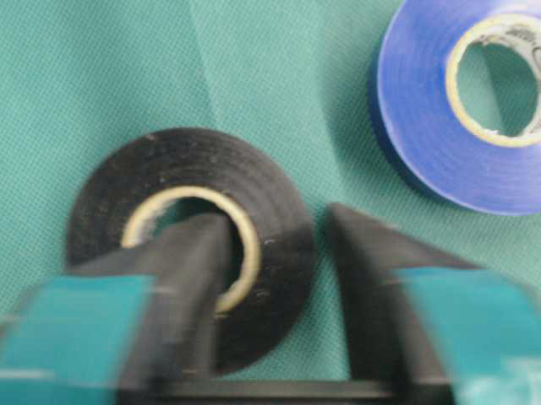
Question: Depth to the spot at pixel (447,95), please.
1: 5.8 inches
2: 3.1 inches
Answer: 1: 5.8 inches

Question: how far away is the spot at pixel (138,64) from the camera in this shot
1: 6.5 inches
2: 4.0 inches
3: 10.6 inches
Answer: 1: 6.5 inches

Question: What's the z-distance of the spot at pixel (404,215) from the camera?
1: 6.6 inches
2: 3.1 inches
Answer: 1: 6.6 inches

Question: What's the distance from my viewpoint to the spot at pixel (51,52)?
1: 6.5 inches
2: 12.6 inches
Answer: 1: 6.5 inches

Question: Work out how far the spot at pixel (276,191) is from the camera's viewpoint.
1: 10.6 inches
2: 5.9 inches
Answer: 2: 5.9 inches

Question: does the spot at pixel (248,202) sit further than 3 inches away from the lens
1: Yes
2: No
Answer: 1: Yes

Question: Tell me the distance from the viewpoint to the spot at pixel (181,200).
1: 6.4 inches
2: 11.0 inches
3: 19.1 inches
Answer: 1: 6.4 inches

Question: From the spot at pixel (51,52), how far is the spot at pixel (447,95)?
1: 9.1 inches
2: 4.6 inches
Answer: 2: 4.6 inches

